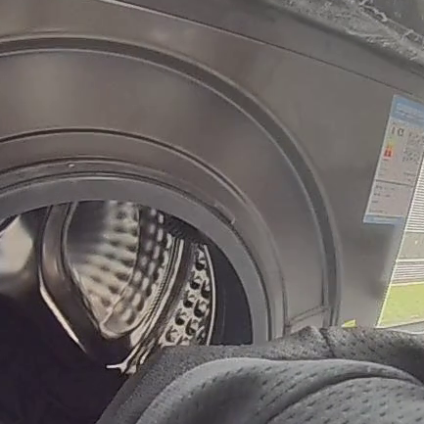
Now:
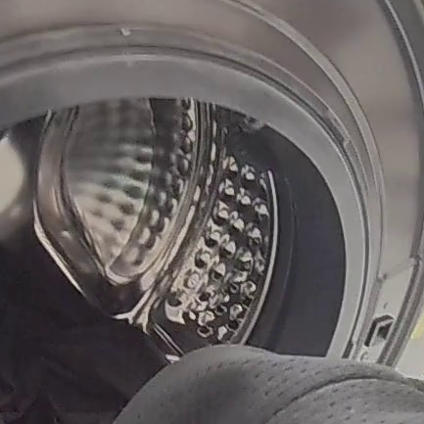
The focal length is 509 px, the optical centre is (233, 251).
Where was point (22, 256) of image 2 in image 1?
[29, 311]
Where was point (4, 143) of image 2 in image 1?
[14, 224]
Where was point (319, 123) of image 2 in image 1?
[211, 210]
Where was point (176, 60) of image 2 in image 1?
[105, 178]
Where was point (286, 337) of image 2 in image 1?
hidden
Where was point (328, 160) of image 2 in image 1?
[222, 234]
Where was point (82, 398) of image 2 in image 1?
out of view
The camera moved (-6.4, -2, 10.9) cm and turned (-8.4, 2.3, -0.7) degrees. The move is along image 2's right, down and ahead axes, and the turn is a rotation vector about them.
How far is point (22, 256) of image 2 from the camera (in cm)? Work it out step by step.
Match in image 1: (29, 311)
Lens distortion: too large to triangulate
Depth ≈ 46.2 cm
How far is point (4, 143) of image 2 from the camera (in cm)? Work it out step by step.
Match in image 1: (14, 224)
Lens distortion: too large to triangulate
Depth ≈ 39.8 cm
